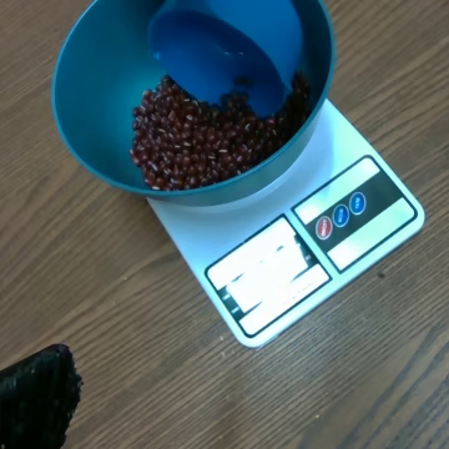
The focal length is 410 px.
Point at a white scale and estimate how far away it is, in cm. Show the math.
Pixel: (276, 247)
Edges: (197, 278), (382, 158)
Span in the image = √((382 - 197)² + (278 - 158)²) = 221 px
True span ≈ 15.3 cm
Distance from the camera = focal length × true span / span in the image = 410 × 15.3 / 221 = 28.4 cm
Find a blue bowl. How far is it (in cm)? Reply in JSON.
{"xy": [106, 66], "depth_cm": 27.0}
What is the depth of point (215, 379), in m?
0.270
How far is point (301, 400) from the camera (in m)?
0.259
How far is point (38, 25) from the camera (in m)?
0.400
